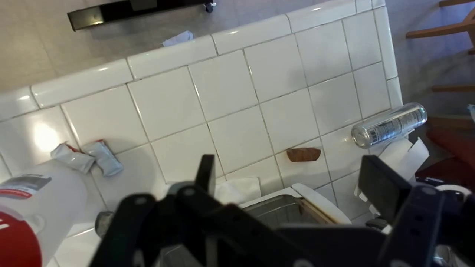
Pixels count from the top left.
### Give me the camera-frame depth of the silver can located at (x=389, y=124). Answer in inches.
The silver can located at (x=389, y=124) sits about 22.3 inches away.

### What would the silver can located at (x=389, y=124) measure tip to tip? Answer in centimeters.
16.2 centimeters.

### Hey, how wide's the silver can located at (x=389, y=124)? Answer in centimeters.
6.3 centimeters wide.

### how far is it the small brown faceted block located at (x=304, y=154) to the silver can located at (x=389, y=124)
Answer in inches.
Best guess: 7.4 inches.

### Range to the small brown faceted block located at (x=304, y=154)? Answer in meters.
I'd estimate 0.564 meters.

